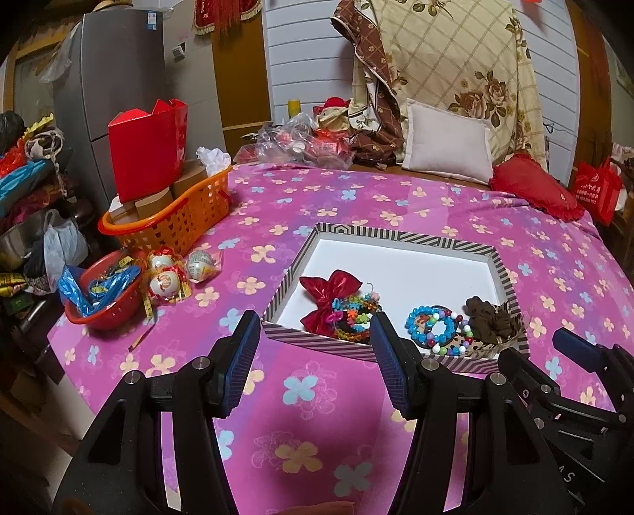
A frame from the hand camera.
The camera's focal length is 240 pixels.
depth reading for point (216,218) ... 54.0 cm.
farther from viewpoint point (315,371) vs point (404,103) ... Point (404,103).
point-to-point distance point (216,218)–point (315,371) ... 43.0 cm.
